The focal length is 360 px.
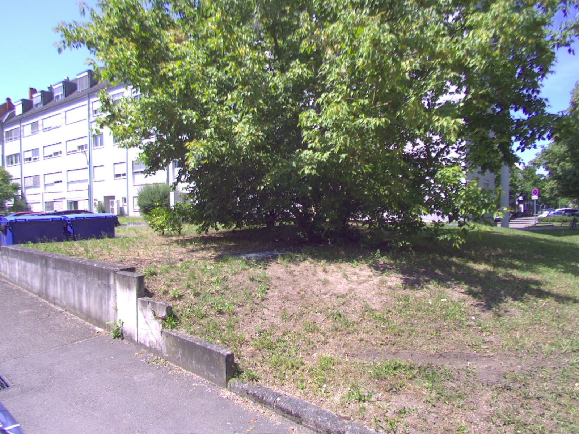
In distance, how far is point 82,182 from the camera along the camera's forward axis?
3533 cm

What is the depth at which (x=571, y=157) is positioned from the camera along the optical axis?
31.6m

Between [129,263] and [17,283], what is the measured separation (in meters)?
3.74

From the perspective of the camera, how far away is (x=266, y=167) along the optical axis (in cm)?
602

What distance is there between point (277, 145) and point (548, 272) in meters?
4.86

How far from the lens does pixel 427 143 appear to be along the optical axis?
6.71 metres

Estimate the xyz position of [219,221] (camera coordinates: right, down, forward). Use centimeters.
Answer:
(-128, 9, 648)

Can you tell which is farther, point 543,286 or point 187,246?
point 187,246

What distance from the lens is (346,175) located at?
610cm

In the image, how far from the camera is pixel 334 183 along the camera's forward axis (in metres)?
6.30

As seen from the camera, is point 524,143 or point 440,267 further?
point 524,143

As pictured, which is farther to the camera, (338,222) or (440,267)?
(338,222)

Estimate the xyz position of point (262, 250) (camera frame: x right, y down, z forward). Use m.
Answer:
(-0.49, 0.59, 6.49)

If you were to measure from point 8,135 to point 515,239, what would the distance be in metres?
56.0

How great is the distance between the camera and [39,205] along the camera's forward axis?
40106 mm

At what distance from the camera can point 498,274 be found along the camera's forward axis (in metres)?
4.99

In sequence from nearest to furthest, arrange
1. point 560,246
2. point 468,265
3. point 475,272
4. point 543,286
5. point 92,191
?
point 543,286, point 475,272, point 468,265, point 560,246, point 92,191

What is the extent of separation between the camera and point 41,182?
131ft

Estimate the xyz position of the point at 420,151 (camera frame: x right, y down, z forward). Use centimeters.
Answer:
(258, -126, 729)

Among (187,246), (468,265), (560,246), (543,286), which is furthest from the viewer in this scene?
(560,246)

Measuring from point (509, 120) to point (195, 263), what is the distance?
19.1 ft

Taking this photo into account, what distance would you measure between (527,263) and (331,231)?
3159 mm

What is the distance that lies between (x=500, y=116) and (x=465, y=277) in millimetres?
3479
